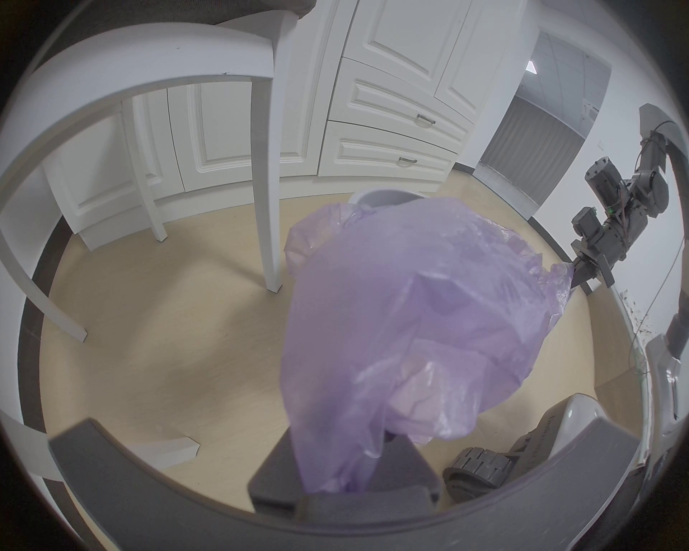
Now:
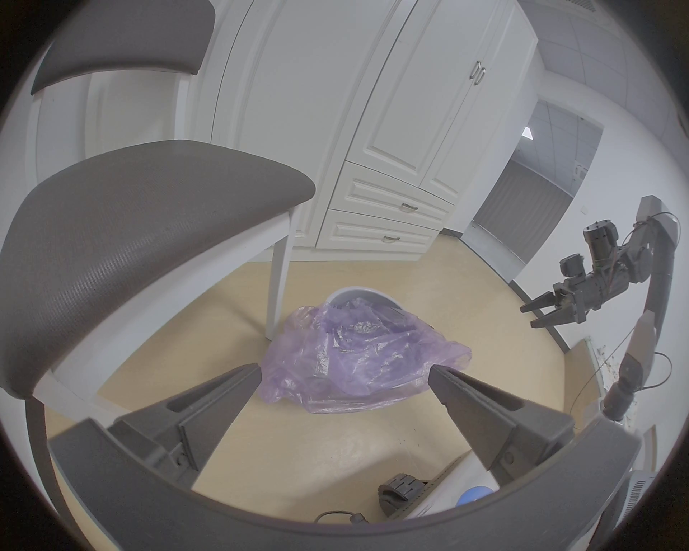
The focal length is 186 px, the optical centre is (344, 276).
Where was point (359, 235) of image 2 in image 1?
[370, 156]
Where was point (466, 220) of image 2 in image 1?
[476, 157]
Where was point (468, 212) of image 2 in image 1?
[478, 147]
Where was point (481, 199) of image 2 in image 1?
[491, 131]
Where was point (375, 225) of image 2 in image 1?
[388, 142]
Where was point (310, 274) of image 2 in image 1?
[316, 208]
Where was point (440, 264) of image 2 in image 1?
[459, 197]
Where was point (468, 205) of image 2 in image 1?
[478, 136]
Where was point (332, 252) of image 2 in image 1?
[339, 181]
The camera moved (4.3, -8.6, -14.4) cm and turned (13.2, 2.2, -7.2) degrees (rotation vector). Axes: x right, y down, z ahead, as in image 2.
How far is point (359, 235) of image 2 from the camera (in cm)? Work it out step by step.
Match in image 1: (370, 156)
Lens distortion: too large to triangulate
Depth by eye: about 81.8 cm
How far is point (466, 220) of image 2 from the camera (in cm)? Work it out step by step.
Match in image 1: (476, 157)
Lens distortion: too large to triangulate
Depth by eye: about 217.7 cm
